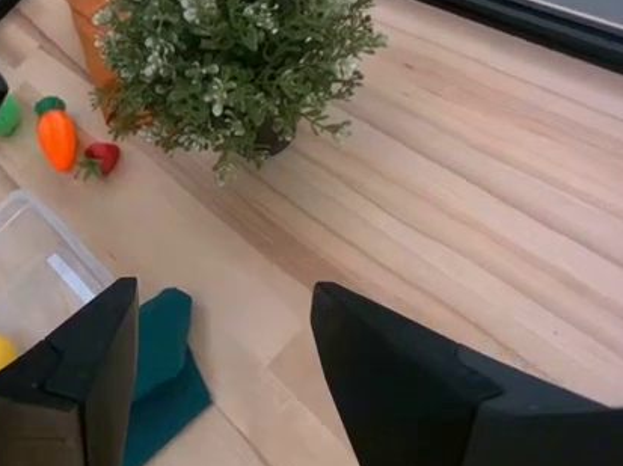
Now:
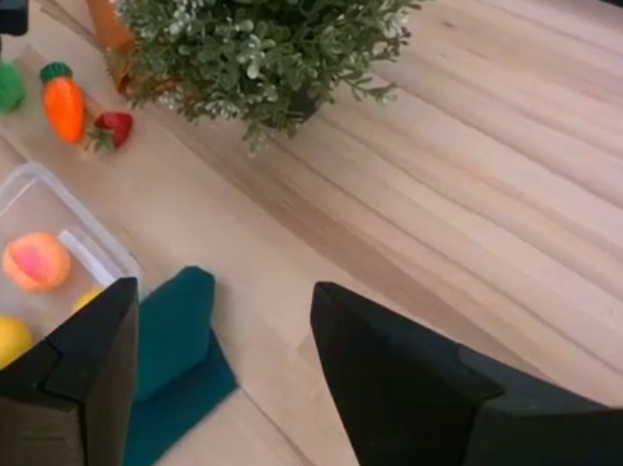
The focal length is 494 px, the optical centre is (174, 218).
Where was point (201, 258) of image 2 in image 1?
[180, 281]
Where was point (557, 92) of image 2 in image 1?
[506, 129]
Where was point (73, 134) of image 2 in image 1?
[64, 164]
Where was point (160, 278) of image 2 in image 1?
[142, 299]
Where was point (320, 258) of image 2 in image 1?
[290, 279]
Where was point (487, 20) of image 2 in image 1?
[444, 62]
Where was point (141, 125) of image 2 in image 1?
[127, 156]
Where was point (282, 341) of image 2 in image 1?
[255, 359]
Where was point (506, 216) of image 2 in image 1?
[460, 242]
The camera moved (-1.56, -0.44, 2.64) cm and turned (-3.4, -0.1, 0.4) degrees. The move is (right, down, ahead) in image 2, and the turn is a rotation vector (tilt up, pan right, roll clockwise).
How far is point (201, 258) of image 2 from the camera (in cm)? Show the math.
Match in image 1: (180, 281)
Lens distortion: small
Without the rotation = (180, 281) rotated by (3.4, 0.1, -0.4) degrees = (181, 251)
Parallax in x = 181 - 201 = -20 px
Pixels from centre = 181 - 174 = 7 px
Depth = (focal length × move right - pixels from centre × move ahead) / parallax = (494 × (-1.56) - 7 × 2.64) / (-20) = (-770.64 - 18.48) / (-20) = -789.12 / (-20) = 39.5 cm
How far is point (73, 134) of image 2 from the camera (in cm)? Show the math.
Match in image 1: (64, 164)
Lens distortion: small
Without the rotation = (64, 164) rotated by (3.4, 0.1, -0.4) degrees = (64, 135)
Parallax in x = 64 - 73 = -9 px, too small to triangulate
Estimated depth ≈ 47.7 cm
